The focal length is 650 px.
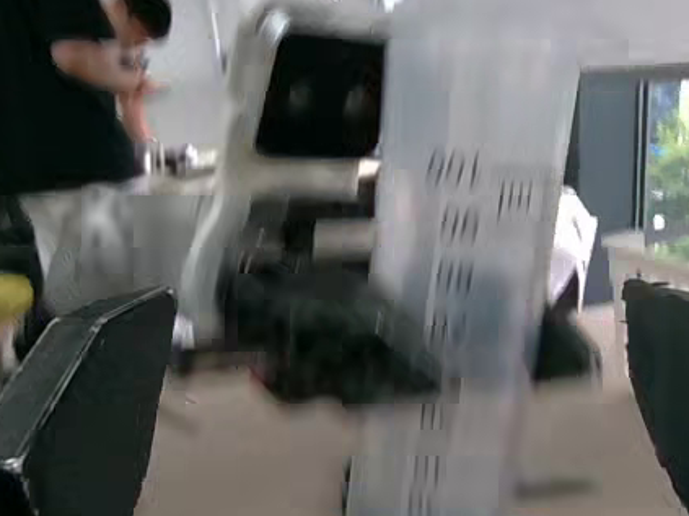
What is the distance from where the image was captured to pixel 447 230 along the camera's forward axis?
0.441 ft

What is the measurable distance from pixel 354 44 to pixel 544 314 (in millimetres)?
89

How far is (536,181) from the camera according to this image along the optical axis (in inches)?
5.21

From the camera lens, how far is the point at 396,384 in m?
0.134

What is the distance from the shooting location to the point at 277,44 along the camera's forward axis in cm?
16.6

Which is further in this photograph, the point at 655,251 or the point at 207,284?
the point at 655,251

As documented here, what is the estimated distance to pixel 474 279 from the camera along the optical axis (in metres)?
0.135

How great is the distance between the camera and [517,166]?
131 mm

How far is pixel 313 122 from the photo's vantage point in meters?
0.182

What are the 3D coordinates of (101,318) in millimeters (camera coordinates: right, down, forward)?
(-29, 7, 76)

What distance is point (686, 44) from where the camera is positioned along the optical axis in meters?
0.869

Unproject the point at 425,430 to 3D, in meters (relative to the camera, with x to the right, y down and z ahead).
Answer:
(0.018, 0.038, 0.140)

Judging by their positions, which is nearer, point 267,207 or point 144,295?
point 144,295

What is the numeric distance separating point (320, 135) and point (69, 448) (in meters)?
0.133

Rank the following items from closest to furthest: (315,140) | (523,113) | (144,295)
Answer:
(144,295), (523,113), (315,140)

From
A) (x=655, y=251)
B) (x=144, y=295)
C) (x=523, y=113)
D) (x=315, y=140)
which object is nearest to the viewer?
(x=144, y=295)

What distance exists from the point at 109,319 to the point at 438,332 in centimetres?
7.5

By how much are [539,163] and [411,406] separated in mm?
58

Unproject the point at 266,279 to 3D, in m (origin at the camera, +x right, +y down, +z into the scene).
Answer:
(-0.021, 0.006, 0.169)

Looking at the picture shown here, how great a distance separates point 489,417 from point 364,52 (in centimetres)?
10.3

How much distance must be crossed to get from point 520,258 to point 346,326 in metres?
0.039

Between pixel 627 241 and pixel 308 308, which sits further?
pixel 627 241

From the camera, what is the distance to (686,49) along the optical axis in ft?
2.852
